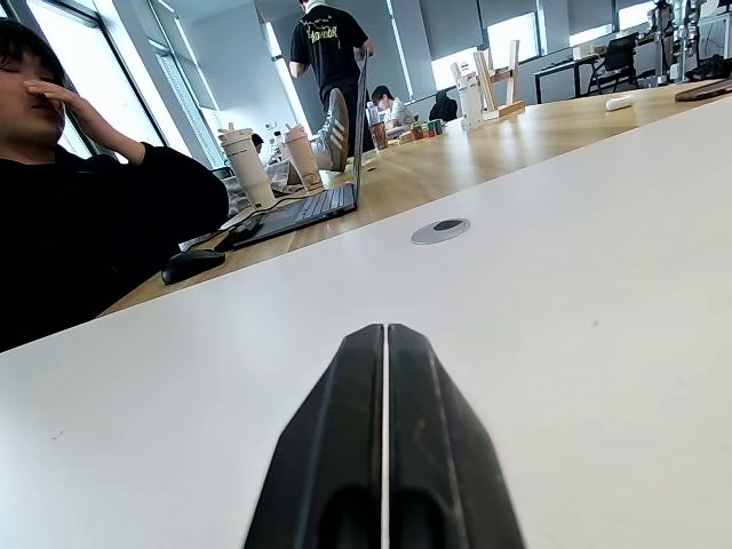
Range to point column 524, row 518?
~10 cm
What distance separates point column 515, row 495 from the camera?
~11 cm
Am I right that point column 309, row 177 is closer to the camera than point column 170, row 268, or not? Yes or no?
no
Tell me how far into the scene point column 423, row 390 sits, measured from the camera.
~7 cm
Give me the depth of point column 303, row 224.
~61 cm
distance from camera to point column 438, row 220?
~36 cm
